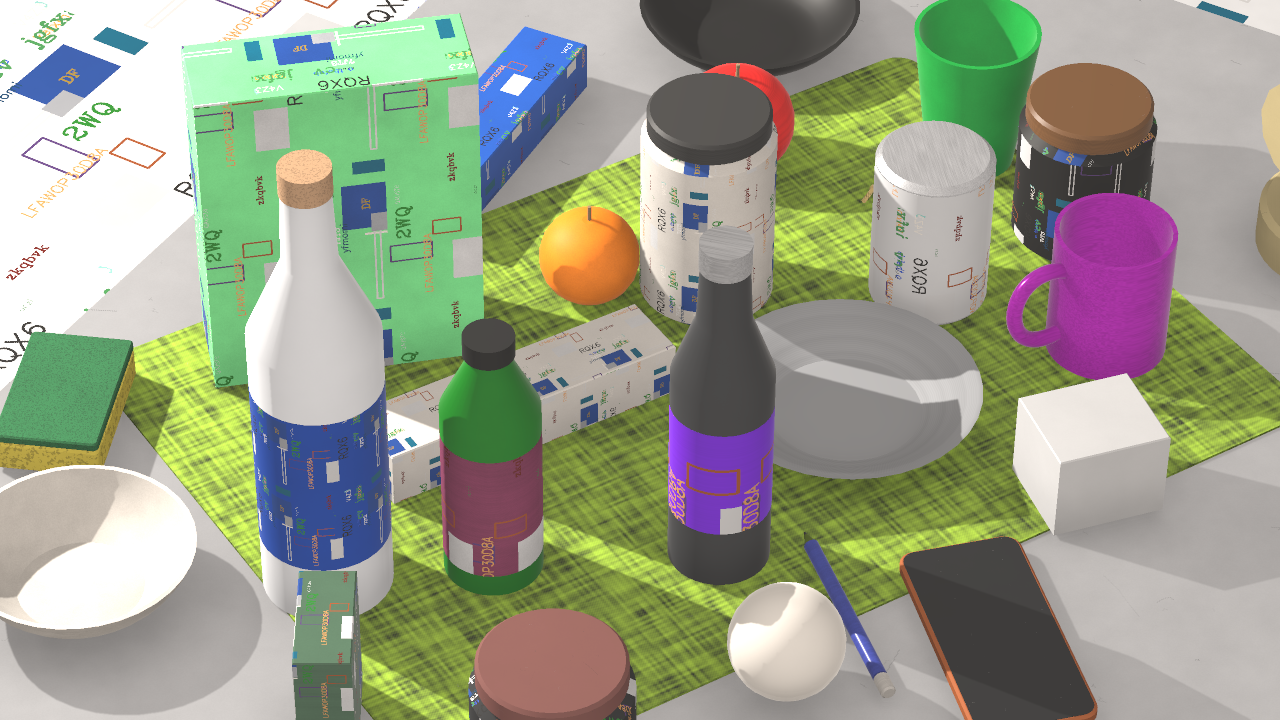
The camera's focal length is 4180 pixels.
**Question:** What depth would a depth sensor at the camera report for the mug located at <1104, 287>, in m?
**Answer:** 2.52 m

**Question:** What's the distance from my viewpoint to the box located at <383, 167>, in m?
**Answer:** 2.47 m

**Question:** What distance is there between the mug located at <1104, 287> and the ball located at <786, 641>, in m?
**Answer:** 0.35 m

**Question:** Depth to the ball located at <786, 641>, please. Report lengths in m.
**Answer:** 2.31 m

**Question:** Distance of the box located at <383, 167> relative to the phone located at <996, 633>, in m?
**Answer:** 0.45 m

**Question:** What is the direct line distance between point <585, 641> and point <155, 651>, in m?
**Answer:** 0.29 m

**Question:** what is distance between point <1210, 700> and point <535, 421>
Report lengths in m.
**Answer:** 0.41 m

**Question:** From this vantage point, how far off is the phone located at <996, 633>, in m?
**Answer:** 2.38 m

